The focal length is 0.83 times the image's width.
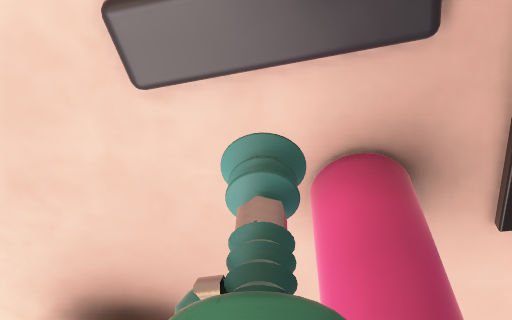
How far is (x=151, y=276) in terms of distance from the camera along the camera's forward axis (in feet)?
1.17

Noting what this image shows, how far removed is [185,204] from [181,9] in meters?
0.14

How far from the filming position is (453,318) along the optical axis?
18.4 cm

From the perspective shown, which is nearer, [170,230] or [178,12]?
[178,12]

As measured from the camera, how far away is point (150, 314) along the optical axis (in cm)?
39.2

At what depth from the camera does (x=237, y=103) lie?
248 millimetres

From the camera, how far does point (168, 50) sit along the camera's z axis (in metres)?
0.21

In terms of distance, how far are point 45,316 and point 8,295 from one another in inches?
1.58

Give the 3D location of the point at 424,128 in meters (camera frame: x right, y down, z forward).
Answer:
(0.100, -0.019, 0.256)

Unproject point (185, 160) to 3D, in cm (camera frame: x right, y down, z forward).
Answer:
(-4.5, 0.0, 27.6)

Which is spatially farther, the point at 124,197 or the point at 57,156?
the point at 124,197

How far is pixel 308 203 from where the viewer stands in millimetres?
297

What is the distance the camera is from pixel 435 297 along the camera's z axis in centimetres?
18.8

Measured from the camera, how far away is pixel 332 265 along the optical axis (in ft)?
0.71

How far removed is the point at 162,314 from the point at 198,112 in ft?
0.74

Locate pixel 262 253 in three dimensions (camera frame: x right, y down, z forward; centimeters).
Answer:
(0.1, 2.0, 9.3)

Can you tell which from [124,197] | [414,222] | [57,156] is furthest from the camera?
[124,197]

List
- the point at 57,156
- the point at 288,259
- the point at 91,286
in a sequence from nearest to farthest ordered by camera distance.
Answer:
the point at 288,259
the point at 57,156
the point at 91,286

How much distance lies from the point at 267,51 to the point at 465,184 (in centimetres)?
16.6

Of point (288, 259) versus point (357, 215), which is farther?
point (357, 215)

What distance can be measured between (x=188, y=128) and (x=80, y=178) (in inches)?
3.46

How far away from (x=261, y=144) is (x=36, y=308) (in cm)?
36.8

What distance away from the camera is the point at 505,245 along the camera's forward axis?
1.049ft
